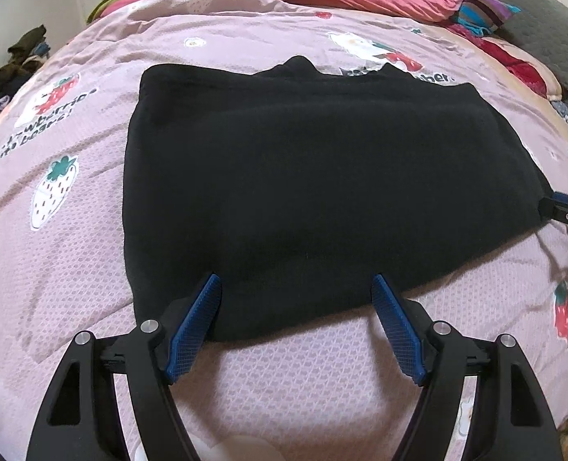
Query: Which of the spot at (480,223) and the spot at (345,276) is at the front, depth-wise?
Result: The spot at (345,276)
Query: Estimate depth: the black garment near (316,182). Report lengths in centimeters.
Result: ~15.0 centimetres
Query: the spot at (403,179) further from lens than the spot at (421,45)
Result: No
Query: So how far away from us is the spot at (295,264) in this picture in centimeters?
Result: ~13.1 centimetres
Query: depth of the spot at (482,319)
Report lengths in centimeters.
Result: ~12.2 centimetres
